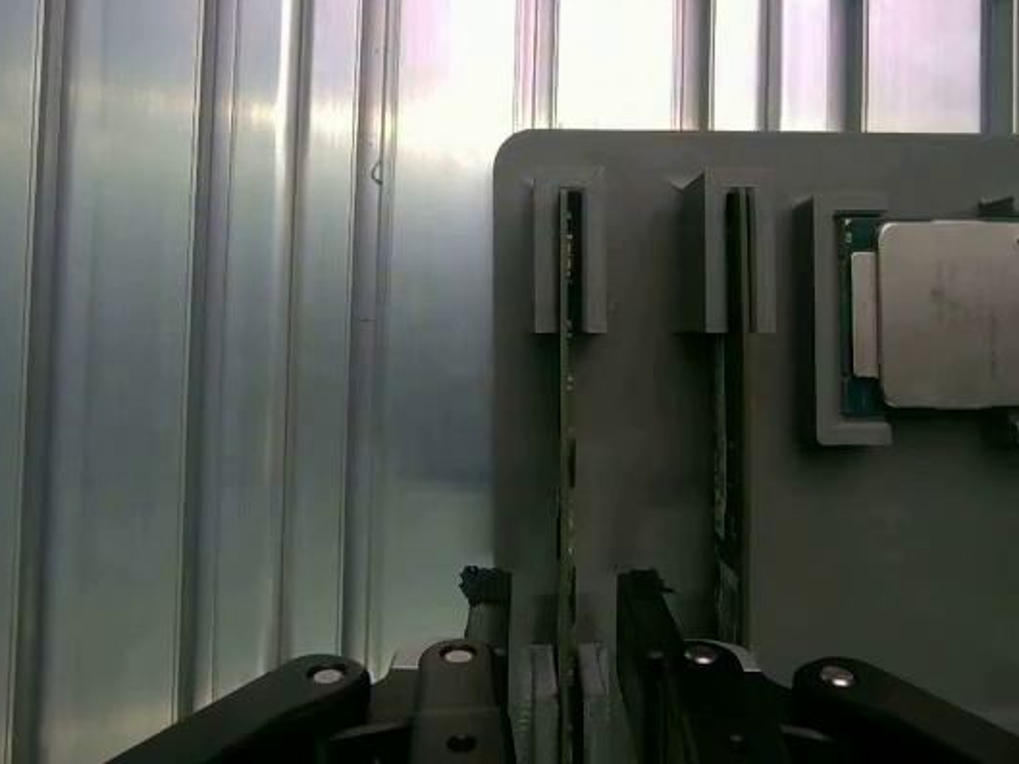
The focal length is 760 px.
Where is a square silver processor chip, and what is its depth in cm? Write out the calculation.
Position in the image: (954, 312)
Opposite edges: (957, 219), (963, 408)
Span in the image = √((963 - 957)² + (408 - 219)²) = 189 px
True span ≈ 4.3 cm
Distance = focal length · true span / span in the image = 760 · 4.3 / 189 = 17.3 cm
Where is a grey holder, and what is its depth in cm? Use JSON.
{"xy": [644, 478], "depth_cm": 18.1}
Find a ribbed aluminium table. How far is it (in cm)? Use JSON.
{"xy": [203, 320], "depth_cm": 18.8}
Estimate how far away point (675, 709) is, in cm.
8.9
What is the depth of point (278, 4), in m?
0.191
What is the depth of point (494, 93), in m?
0.190
